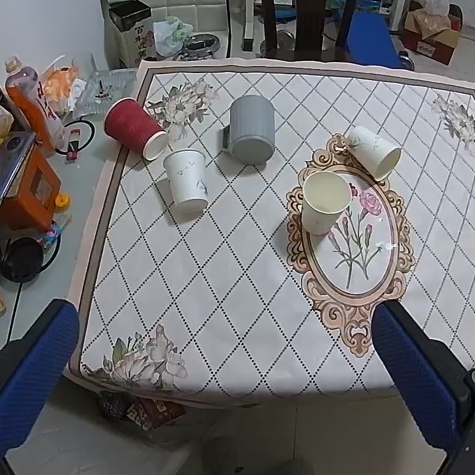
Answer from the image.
If I flick the white cup at 328,198 sideways toward whichever left-or-right border of the image is closest, does it go left or right?
Answer: right
If the red paper cup at 128,124 is nudged a bit to the left in the camera view, does the horizontal gap between it and the grey cup at 250,132 shrink?
Answer: no
After img = np.flipud(img), which side of the white cup at 328,198 is the grey cup at 250,132 on, left or right?
Answer: left
Measuring distance in pixels from the image's bottom edge, which of the red paper cup at 128,124 or the white cup at 328,198 is farther?
Answer: the red paper cup
